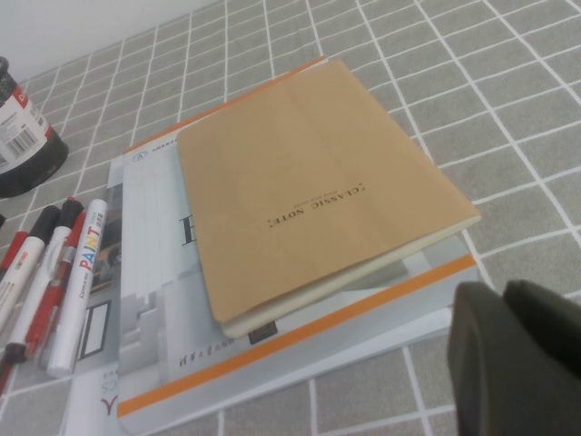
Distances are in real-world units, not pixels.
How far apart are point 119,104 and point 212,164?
0.848 ft

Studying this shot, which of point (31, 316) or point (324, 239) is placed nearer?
point (324, 239)

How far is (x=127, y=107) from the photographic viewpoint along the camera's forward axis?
1.915ft

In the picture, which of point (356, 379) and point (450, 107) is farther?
point (450, 107)

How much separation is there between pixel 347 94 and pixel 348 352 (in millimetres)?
197

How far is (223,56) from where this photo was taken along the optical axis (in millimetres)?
578

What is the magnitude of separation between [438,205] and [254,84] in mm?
286

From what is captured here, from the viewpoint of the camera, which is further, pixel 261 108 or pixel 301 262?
pixel 261 108

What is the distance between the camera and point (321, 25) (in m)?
0.542

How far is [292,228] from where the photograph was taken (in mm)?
306

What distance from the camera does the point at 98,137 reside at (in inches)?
21.97

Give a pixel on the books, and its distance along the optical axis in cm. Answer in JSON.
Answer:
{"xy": [310, 191], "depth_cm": 32.5}

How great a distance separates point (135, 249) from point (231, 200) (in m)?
0.075

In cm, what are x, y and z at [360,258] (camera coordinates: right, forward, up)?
(3.8, 26.8, -1.7)

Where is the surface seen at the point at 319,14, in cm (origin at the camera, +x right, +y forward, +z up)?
(3.6, 56.0, 21.3)

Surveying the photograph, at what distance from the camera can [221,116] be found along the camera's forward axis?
440mm

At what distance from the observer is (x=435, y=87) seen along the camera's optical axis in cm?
40.1

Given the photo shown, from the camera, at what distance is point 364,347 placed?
26.4 centimetres
